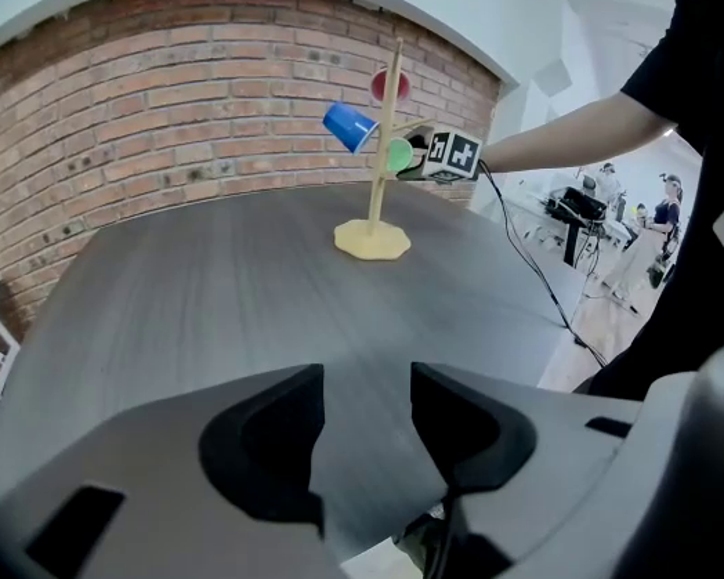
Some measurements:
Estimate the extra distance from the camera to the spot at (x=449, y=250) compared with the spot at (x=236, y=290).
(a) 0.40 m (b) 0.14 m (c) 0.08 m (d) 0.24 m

b

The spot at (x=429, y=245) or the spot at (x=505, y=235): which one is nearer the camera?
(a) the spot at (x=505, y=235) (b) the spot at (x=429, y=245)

b

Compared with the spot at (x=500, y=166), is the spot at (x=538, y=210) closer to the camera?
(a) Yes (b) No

b

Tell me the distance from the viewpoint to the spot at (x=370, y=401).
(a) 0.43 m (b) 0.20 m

b

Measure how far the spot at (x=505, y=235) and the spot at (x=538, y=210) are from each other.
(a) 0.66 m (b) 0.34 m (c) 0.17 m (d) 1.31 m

a

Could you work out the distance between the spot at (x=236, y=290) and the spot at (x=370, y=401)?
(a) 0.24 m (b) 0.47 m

a

